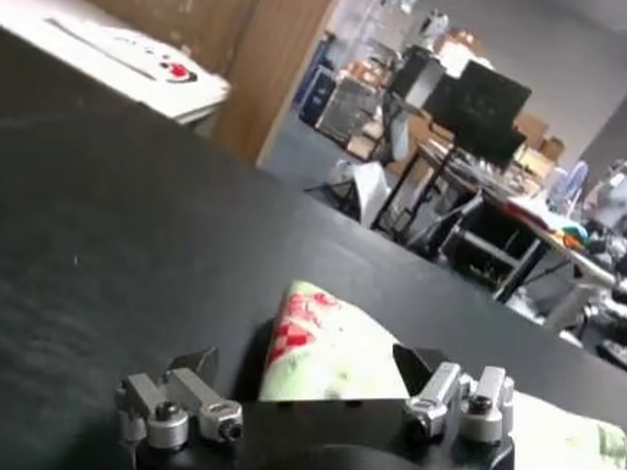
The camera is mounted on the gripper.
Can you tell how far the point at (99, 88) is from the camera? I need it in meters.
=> That's 0.567 meters.
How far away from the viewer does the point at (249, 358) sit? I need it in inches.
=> 10.9 inches, roughly.
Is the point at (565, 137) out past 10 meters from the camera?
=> Nope.
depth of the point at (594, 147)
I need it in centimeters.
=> Its depth is about 715.9 centimeters.
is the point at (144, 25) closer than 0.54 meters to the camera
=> Nope.
